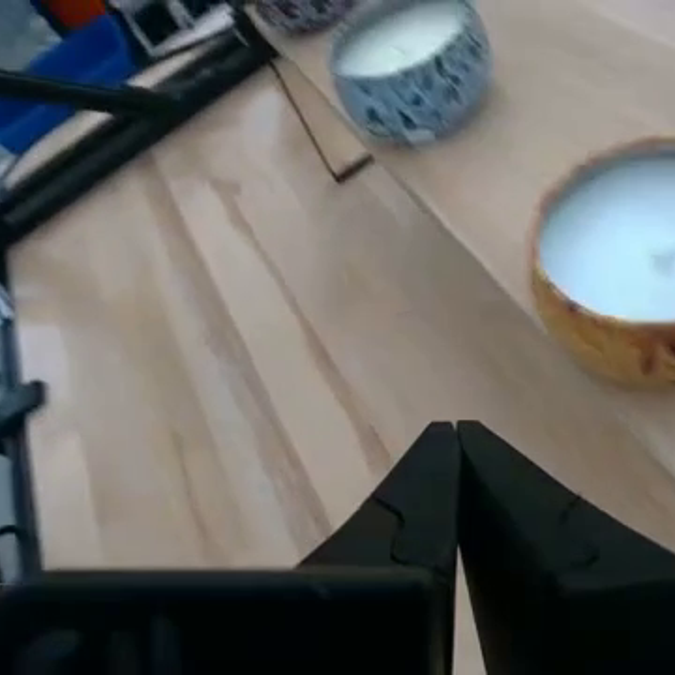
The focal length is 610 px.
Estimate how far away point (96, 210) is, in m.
0.61
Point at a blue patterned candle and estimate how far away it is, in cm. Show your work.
Location: (413, 45)
Edge pixels: (332, 72), (490, 72)
Span in the image = 490 - 332 = 158 px
Actual span ~ 6.2 cm
Distance = focal length * actual span / span in the image = 610 * 6.2 / 158 = 23.9 cm
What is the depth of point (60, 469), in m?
0.44
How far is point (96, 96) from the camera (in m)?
0.58
